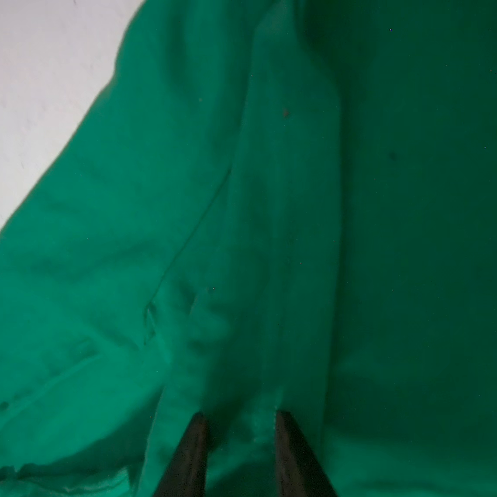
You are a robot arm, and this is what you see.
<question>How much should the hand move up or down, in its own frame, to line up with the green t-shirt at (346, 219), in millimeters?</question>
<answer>It's 58 millimeters up.</answer>
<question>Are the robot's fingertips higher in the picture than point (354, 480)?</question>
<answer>Yes.</answer>
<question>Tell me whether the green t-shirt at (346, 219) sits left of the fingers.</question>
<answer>no</answer>
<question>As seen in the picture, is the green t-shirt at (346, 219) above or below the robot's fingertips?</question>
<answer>In the picture, the green t-shirt at (346, 219) is above the robot's fingertips.</answer>
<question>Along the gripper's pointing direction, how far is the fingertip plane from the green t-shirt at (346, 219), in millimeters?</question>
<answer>Looks like 23 millimeters.</answer>
